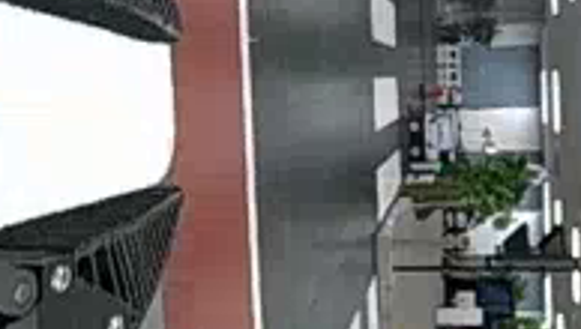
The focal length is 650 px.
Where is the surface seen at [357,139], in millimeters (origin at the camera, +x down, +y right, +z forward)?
(-225, 600, 5710)

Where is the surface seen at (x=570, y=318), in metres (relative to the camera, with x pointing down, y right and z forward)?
(2.704, 4.842, 10.854)

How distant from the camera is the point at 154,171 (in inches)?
18.38

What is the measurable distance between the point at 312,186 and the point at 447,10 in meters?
11.114

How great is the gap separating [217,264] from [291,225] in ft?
3.233

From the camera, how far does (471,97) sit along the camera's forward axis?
50.427 feet

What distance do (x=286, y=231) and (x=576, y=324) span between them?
829.9 centimetres

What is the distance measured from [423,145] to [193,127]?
724.4 cm

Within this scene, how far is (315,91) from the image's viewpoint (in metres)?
4.357

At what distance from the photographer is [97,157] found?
0.408 metres

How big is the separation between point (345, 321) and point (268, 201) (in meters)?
2.090

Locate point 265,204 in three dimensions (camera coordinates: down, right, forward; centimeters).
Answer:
(19.8, -11.4, 337.5)

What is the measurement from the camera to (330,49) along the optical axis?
15.589 ft

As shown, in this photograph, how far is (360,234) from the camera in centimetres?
574.0

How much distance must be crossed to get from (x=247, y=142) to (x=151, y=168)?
2.671 m

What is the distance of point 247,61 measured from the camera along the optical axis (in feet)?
10.120

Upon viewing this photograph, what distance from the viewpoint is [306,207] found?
4.116 m

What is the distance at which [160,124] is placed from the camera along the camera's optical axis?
47.9 cm
